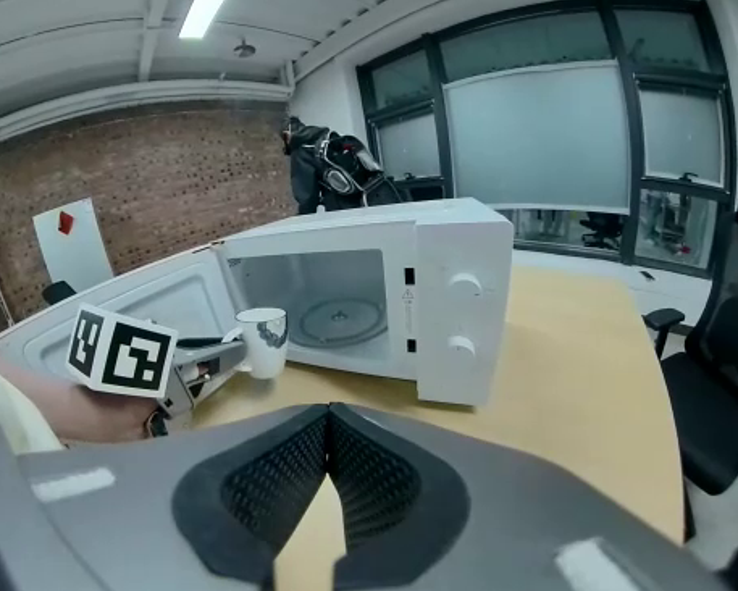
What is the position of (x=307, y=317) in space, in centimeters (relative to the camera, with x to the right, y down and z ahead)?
(-13.6, 4.9, 53.2)

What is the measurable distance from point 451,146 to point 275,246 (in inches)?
97.84

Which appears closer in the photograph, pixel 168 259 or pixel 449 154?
pixel 168 259

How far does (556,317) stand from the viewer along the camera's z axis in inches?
19.55

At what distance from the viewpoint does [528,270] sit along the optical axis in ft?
2.470

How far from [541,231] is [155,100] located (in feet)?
13.452

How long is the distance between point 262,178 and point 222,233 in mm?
923

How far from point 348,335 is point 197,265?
292mm

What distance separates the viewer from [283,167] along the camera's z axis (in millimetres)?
3035

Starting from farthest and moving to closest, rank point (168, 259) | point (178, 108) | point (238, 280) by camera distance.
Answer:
point (178, 108), point (238, 280), point (168, 259)

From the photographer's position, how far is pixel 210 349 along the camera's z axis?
240 mm

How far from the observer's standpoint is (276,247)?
1.115ft

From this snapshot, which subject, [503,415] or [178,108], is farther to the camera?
[178,108]

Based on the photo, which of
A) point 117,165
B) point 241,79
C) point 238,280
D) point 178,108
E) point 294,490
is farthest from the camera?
point 241,79

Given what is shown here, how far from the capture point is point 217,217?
254.9cm

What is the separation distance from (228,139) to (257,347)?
3263mm

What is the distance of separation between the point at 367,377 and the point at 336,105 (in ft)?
10.174

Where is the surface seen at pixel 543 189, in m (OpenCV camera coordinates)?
(1.553, -0.903, 1.860)

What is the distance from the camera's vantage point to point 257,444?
0.069 meters

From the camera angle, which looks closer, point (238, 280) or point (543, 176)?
point (238, 280)

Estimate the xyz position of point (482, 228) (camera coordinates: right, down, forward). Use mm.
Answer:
(109, -63, 224)

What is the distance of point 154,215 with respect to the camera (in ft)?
6.540

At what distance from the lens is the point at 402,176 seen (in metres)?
2.665
